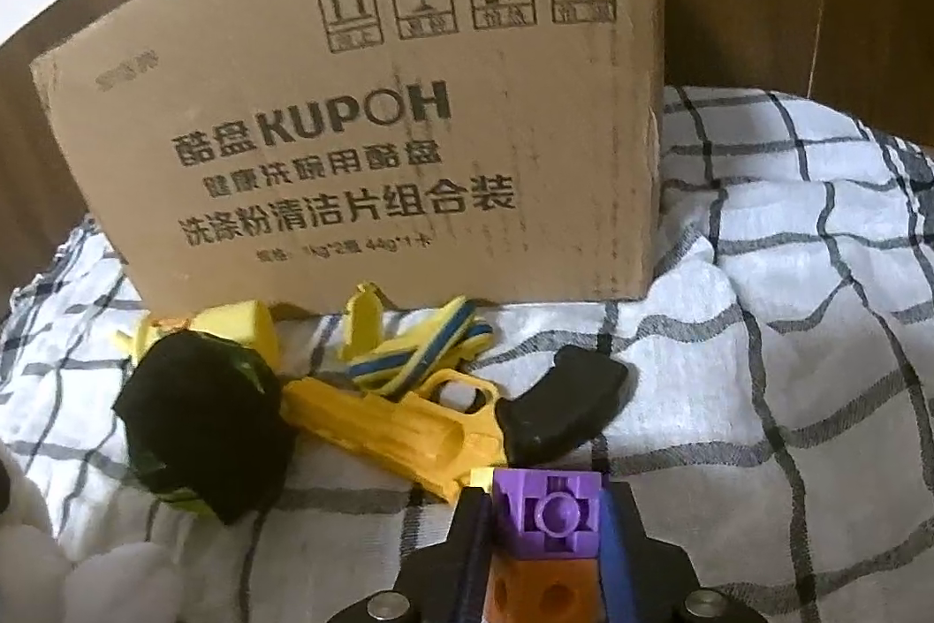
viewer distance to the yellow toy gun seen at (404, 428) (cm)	16.8
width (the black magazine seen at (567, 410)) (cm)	2.6
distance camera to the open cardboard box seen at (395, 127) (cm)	15.3
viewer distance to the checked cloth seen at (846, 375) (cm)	16.8
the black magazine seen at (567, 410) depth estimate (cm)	16.9
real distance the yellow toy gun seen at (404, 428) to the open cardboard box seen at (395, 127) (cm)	9.4
